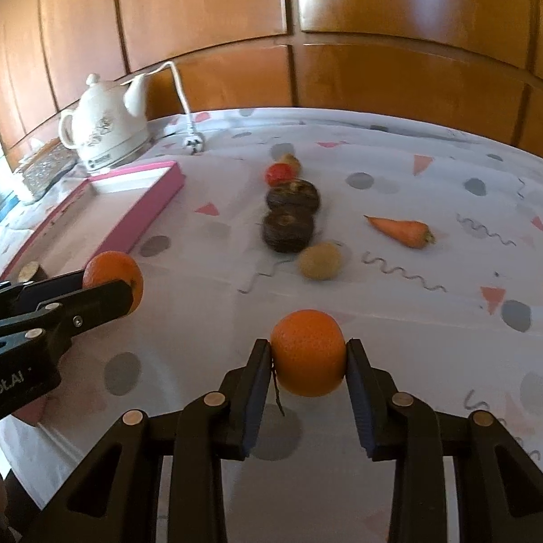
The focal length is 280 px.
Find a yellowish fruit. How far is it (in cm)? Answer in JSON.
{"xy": [319, 262], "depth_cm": 18.3}
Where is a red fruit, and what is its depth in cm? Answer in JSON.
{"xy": [277, 173], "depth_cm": 26.1}
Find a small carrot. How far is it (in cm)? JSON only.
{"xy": [414, 234], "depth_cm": 20.3}
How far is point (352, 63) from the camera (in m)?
0.33
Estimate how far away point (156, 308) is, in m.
0.17
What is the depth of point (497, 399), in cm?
12.3
